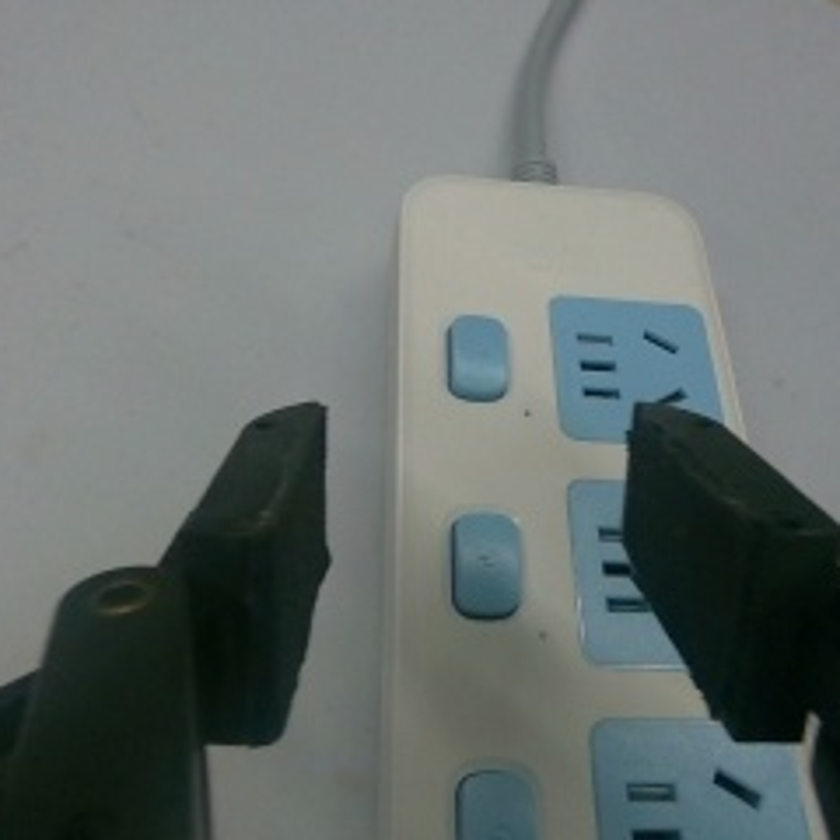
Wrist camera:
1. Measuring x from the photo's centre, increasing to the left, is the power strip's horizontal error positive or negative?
Negative
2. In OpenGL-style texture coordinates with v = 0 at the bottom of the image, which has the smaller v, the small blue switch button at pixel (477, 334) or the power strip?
The power strip
